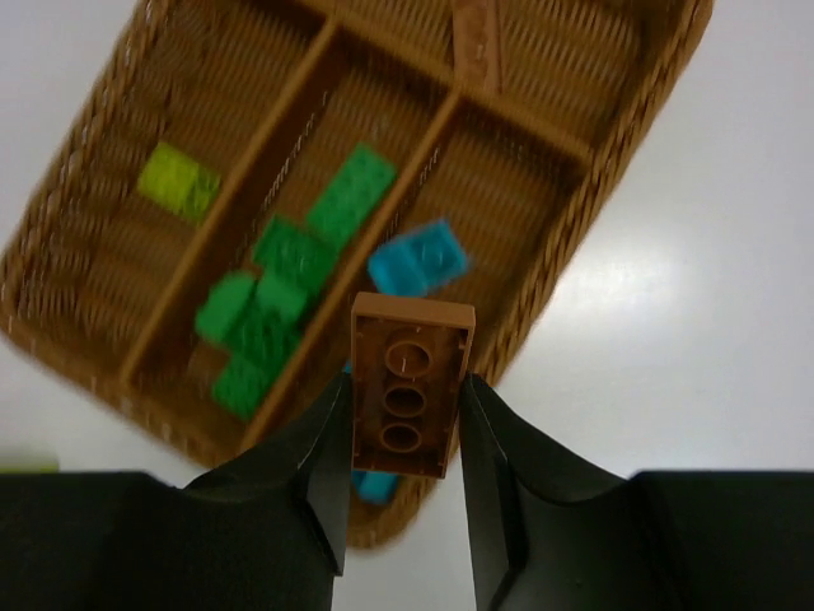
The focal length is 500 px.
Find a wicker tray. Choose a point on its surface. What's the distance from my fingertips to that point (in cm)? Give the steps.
Where the fingertips would meet: pixel (406, 384), depth ~ 14.9 cm
Wicker tray: pixel (267, 89), depth ~ 34.2 cm
Forward = object depth - fingertip depth = 34.2 - 14.9 = 19.3 cm
Right of the fingertips ~ -9.9 cm
Down from the fingertips ~ -17.4 cm
Straight-line distance = sqrt(forward**2 + right**2 + down**2) = sqrt(19.3**2 + (-9.9)**2 + (-17.4)**2) = 27.8 cm
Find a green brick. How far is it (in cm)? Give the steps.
Location: (365, 177)
Edges: (322, 237), (380, 156)
Size in pixels = sqrt((380 - 322)**2 + (237 - 156)**2) = 100 px
Actual size ~ 6.5 cm
Distance from the camera = focal length * actual size / size in pixels = 500 * 6.5 / 100 = 32.5 cm
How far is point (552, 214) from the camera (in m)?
0.323
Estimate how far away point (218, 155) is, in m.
0.344
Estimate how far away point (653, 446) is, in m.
0.335
